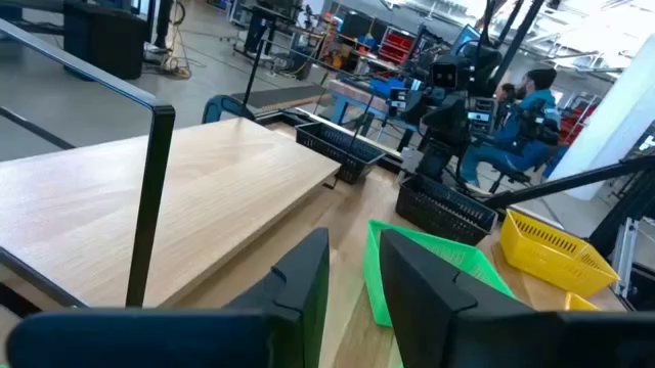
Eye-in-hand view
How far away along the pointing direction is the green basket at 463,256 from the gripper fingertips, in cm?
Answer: 25.3cm
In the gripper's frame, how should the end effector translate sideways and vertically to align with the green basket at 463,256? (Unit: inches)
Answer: 5.9in right; 6.3in down
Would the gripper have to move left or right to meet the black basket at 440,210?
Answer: right
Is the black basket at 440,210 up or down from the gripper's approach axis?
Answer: down
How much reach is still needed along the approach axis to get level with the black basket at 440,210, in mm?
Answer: 379mm
